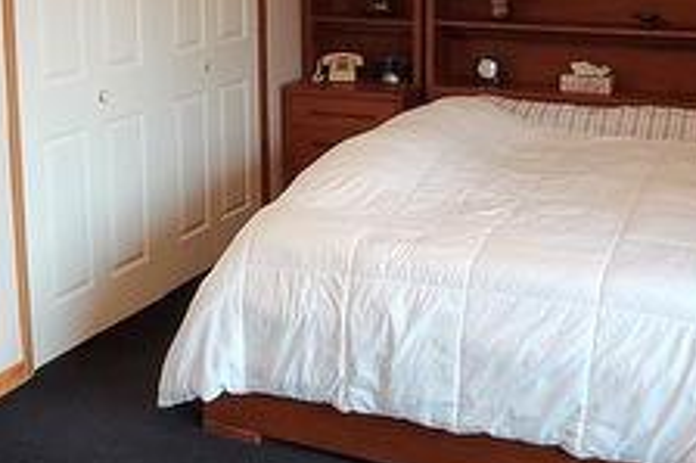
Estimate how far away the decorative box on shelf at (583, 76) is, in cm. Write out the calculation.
Opposite edges: (558, 77), (614, 80)
Actual size ≈ 24.2 cm
Size in the image = sqrt((614 - 558)^2 + (80 - 77)^2) = 56 px
Focal length ≈ 1070 px
Depth = focal length * actual size / size in the image = 1070 * 24.2 / 56 = 462.4 cm
